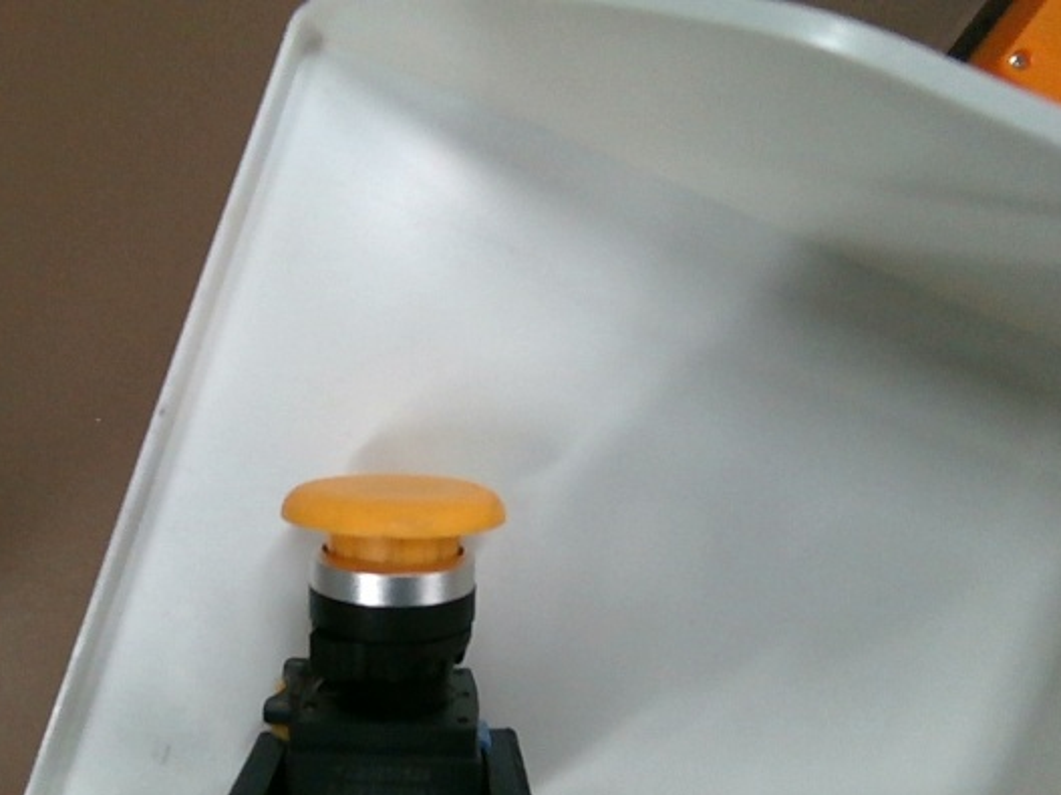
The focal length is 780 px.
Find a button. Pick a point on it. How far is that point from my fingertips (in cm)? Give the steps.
Where the fingertips would meet: at (386, 769), depth ≈ 16.4 cm
Button: at (391, 508), depth ≈ 16.4 cm
Ahead = object depth - fingertip depth = 16.4 - 16.4 = 0.0 cm
Right of the fingertips ≈ 0.1 cm
Down from the fingertips ≈ -5.5 cm
Straight-line distance = √(ahead² + right² + down²) = √(0.0² + 0.1² + (-5.5)²) = 5.5 cm
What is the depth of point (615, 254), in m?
0.196
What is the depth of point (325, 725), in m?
0.147
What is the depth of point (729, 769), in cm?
22.3
